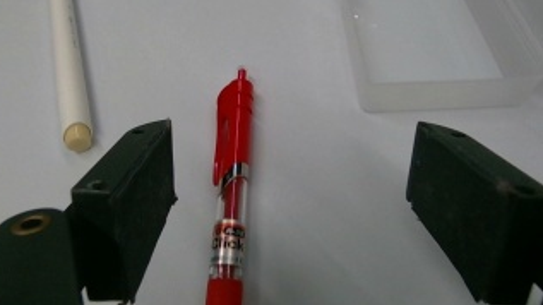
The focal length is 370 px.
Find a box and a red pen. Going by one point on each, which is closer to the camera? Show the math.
Box: pixel (470, 16), depth ≈ 19.7 cm
Red pen: pixel (223, 304), depth ≈ 11.6 cm
Comparison: 11.6 < 19.7
Closer to the camera: red pen
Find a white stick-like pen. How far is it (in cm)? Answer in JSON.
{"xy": [74, 115], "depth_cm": 16.8}
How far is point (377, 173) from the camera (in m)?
0.15
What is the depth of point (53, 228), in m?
0.06
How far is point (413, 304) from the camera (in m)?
0.12
